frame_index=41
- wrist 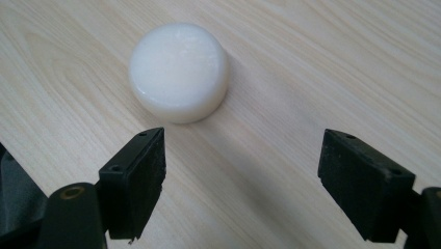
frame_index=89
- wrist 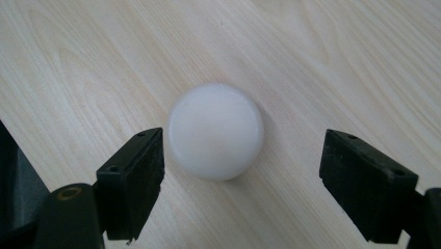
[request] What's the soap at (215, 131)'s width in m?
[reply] A grasp on the soap at (215, 131) requires a jaw opening of about 0.061 metres.
